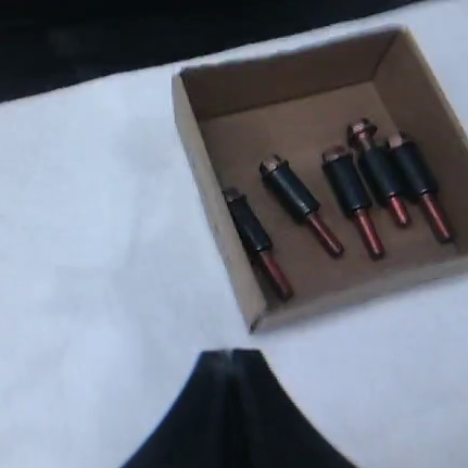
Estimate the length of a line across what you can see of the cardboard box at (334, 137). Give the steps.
Physical size ~ 15.3 cm
Opposite edges: (307, 48), (383, 295)
Size in the image = sqrt((383 - 307)**2 + (295 - 48)**2) = 258 px
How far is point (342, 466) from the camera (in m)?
0.073
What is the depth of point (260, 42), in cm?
37.8
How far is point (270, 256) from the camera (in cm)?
31.6
